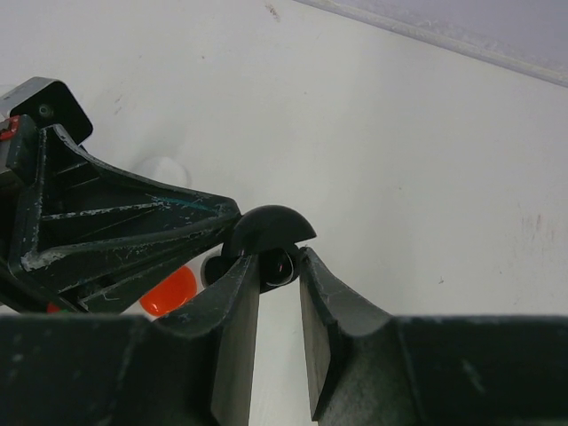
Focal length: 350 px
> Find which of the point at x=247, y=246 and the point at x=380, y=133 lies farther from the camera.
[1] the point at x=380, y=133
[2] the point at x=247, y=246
1
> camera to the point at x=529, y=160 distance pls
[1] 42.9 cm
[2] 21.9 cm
1
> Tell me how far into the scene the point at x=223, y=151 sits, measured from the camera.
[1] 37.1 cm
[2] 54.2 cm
1
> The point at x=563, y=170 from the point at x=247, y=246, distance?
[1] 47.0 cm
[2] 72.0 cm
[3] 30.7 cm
1
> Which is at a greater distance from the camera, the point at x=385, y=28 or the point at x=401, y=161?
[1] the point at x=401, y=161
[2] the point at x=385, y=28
2
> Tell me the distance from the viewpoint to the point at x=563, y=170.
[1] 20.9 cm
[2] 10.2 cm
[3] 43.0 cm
3
